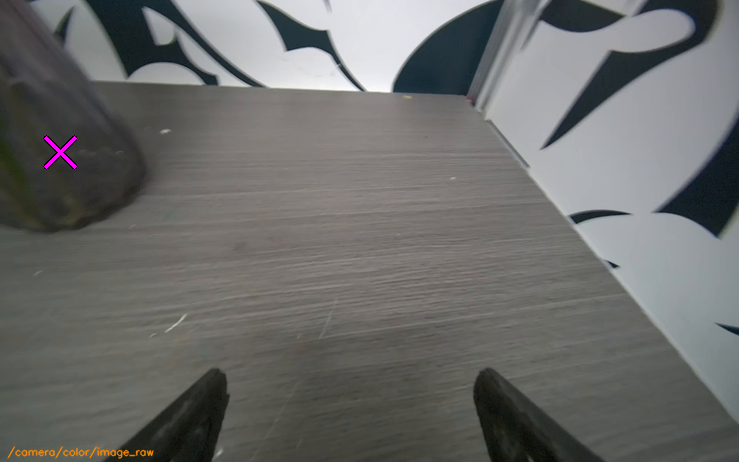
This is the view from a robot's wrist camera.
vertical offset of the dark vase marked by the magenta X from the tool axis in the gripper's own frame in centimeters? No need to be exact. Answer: In tool coordinates, the vertical delta from the gripper's pointing axis to the dark vase marked by the magenta X is 6 cm up.
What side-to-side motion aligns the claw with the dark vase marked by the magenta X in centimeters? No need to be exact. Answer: For the fingers to line up with the dark vase marked by the magenta X, the hand should shift 18 cm left.
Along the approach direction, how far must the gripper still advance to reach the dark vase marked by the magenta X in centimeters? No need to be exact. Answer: The remaining forward travel before the fingers are even with the dark vase marked by the magenta X is 11 cm.
